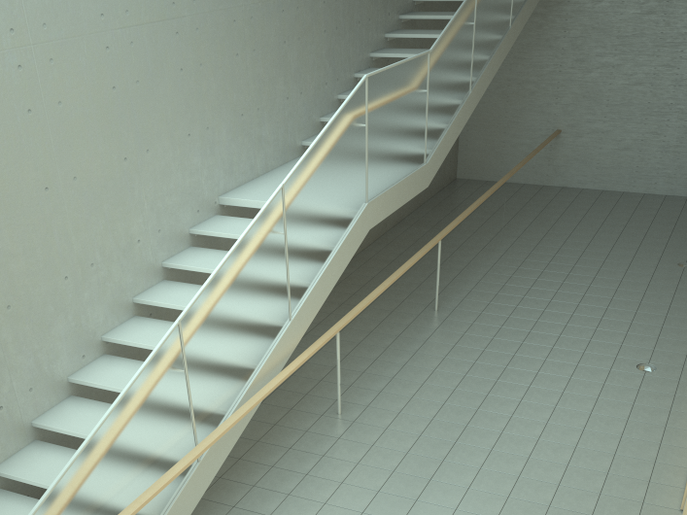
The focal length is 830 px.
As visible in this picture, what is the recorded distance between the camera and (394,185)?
8.51 meters

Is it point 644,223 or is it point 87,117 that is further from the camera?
point 644,223

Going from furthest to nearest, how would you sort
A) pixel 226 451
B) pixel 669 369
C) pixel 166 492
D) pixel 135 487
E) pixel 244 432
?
1. pixel 669 369
2. pixel 244 432
3. pixel 226 451
4. pixel 166 492
5. pixel 135 487

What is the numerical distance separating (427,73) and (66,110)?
3738 millimetres

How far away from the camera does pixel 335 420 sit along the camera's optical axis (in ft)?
24.7

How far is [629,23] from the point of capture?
13930 millimetres

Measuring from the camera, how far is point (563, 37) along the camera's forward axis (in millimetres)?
14359

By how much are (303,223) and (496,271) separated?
4887mm

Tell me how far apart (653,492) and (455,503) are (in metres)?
1.57

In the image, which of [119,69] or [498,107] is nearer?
[119,69]

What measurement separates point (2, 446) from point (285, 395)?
2.81 meters

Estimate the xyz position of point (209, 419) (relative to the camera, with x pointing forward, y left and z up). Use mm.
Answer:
(5763, 943, -1092)

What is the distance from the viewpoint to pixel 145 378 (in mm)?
5052

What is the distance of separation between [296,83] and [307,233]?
11.0 ft

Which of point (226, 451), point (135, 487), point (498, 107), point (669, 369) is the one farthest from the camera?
point (498, 107)

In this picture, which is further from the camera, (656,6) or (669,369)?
(656,6)

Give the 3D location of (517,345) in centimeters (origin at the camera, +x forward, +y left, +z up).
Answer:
(899, -185, -91)

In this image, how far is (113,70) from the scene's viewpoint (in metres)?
7.08

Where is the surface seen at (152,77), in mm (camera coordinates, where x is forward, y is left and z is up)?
(7531, 1568, 1385)

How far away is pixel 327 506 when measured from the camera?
6.20 metres

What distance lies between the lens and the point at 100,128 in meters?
6.96

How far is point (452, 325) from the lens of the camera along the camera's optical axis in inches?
376

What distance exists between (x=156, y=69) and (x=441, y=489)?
4.15m
